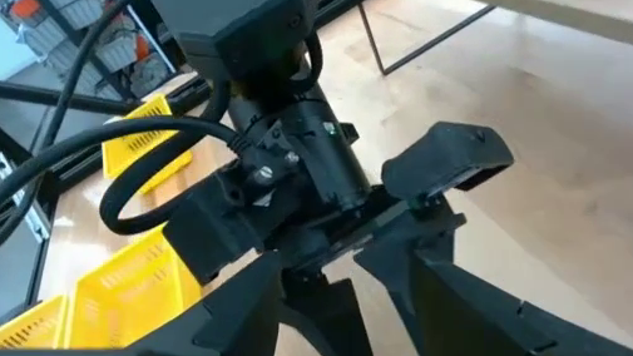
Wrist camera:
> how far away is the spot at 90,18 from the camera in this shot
89.6 inches
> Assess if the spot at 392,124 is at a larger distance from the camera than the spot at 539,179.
yes
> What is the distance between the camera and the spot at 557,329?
2.5 inches
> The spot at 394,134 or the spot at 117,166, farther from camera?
the spot at 117,166
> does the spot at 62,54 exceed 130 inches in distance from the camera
no
